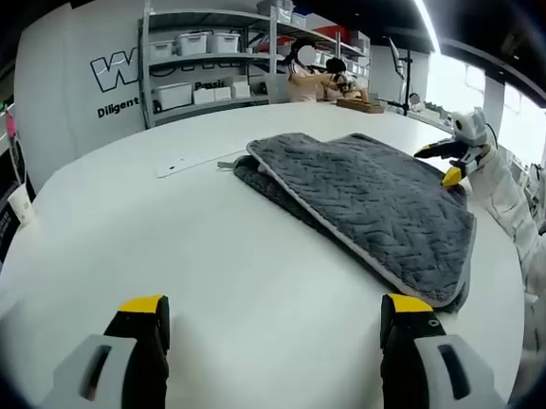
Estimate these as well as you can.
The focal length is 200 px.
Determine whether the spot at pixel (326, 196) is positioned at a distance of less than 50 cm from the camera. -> yep
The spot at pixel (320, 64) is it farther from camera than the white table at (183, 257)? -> yep
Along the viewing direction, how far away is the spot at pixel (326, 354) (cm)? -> ~9.8 cm
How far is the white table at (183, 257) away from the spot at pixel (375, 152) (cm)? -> ~40.7 cm
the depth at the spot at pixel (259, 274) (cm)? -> ~15.5 cm
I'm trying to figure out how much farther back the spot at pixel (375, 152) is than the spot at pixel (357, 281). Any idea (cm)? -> ~23.8 cm
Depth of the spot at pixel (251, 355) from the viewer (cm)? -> ~9.9 cm
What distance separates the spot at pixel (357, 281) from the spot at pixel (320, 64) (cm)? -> ~349.4 cm
